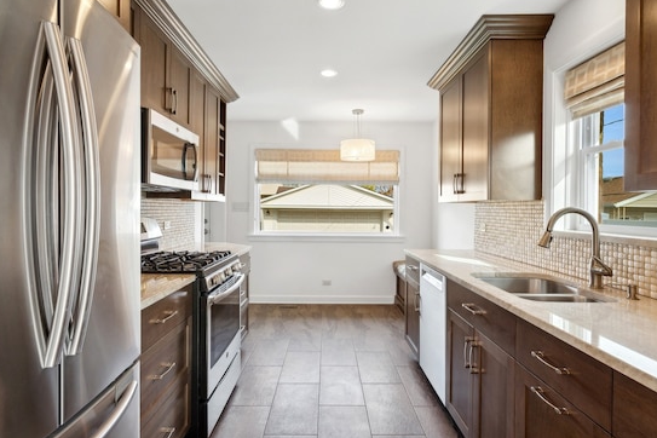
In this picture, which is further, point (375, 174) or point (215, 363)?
point (375, 174)

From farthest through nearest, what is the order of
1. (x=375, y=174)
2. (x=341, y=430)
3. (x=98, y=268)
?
(x=375, y=174) → (x=341, y=430) → (x=98, y=268)

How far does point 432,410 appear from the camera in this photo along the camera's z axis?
97.8 inches

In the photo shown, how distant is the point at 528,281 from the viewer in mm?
2251

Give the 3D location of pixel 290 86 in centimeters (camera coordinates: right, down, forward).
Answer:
(-37, -133, 388)

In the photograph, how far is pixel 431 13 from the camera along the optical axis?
94.4 inches

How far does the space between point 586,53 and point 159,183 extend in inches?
95.2

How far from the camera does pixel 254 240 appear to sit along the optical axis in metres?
5.30

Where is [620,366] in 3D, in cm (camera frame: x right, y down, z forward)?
(72, 36, 96)

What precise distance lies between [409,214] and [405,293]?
2.03 meters

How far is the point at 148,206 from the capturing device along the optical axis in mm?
2980

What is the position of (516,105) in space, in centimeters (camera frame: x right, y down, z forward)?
(121, -73, 249)

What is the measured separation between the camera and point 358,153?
4.34m

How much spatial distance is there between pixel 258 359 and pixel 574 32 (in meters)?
3.22

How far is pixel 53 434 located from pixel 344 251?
14.7 ft

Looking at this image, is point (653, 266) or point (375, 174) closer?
point (653, 266)

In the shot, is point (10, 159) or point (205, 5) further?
point (205, 5)

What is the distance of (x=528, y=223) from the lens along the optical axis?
2.67 meters

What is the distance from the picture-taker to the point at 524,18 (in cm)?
238

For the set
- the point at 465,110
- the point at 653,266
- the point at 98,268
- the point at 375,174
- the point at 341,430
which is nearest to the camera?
the point at 98,268

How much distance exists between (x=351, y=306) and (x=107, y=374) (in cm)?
421

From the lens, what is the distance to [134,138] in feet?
4.24

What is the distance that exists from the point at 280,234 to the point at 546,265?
3.53 metres
